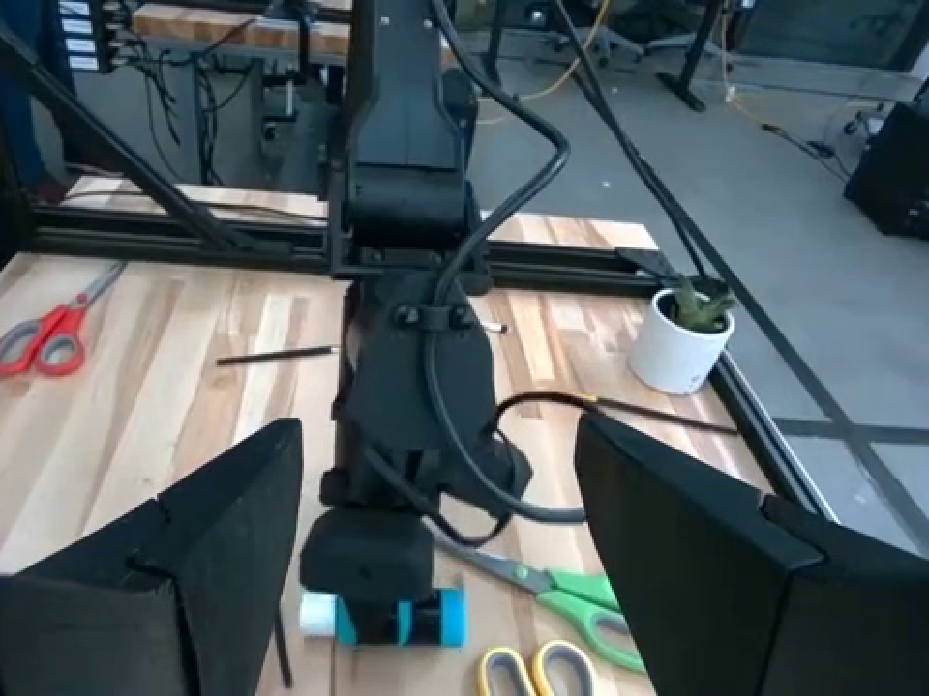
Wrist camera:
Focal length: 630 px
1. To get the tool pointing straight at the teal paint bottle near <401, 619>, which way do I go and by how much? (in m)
left 0.007 and down 0.225
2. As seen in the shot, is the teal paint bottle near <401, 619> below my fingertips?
yes
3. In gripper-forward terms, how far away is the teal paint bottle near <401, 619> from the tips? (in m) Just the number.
0.193
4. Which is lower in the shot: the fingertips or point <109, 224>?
the fingertips
